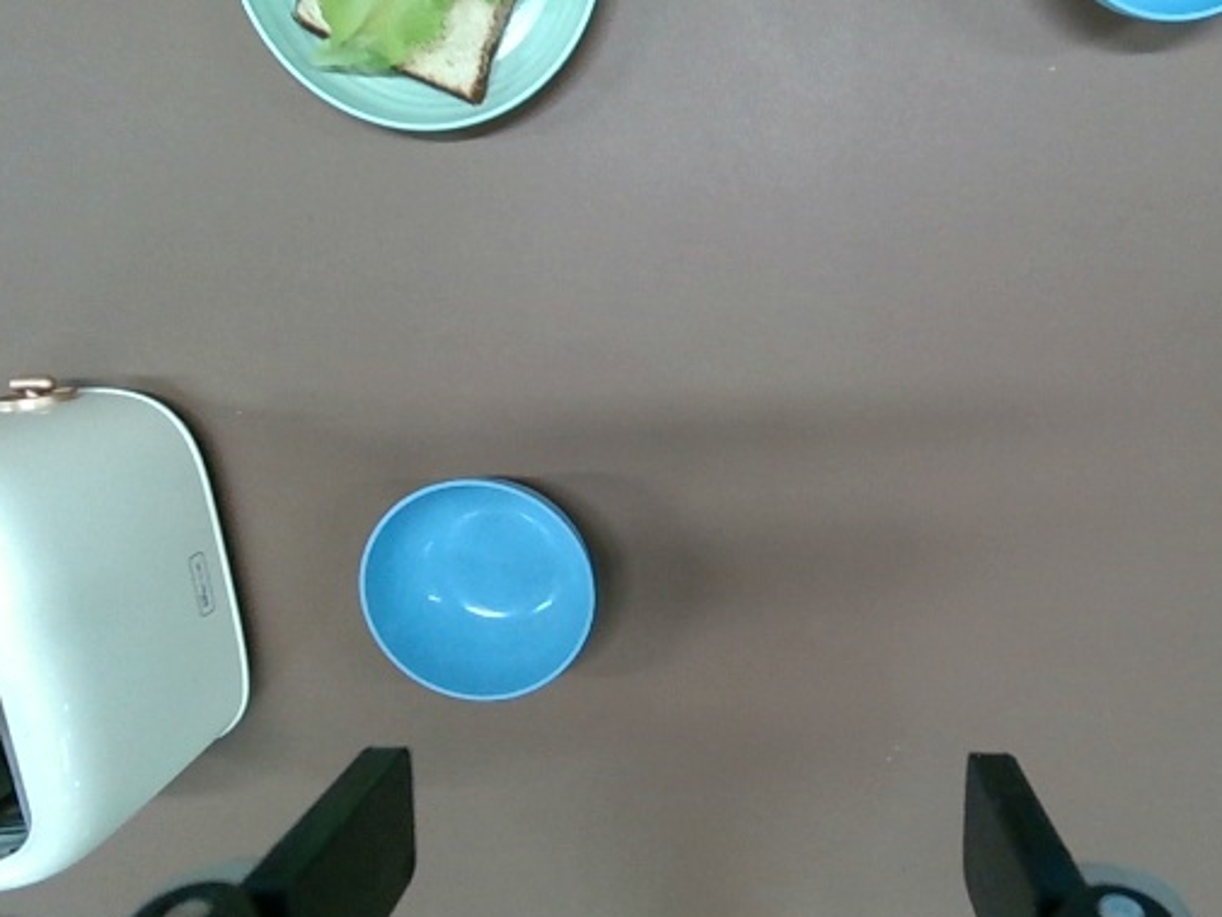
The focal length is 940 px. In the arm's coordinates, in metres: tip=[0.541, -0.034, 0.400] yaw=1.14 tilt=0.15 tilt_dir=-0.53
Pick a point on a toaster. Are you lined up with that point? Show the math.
Toaster: pixel (107, 639)
Spot straight below the gripper: (744, 363)
Error right in the image ≈ -0.323 m
Error up in the image ≈ -0.113 m
Image right, in the arm's axes = (cos(yaw), sin(yaw)) = (cos(1.14), sin(1.14)) = (0.418, 0.909)
Image up, in the arm's axes = (-sin(yaw), cos(yaw)) = (-0.909, 0.418)
Move = error right × image right + error up × image up = -0.323 × (0.418, 0.909) + (-0.113) × (-0.909, 0.418) = (-0.032, -0.341) m
Target = tip + move = (0.541, -0.034) + (-0.032, -0.341) = (0.509, -0.375) m
Distance to move = √((-0.032)² + (-0.341)²) = 0.342 m
Lined up (within 0.02 m)? 0.342 ≥ 0.02, so no
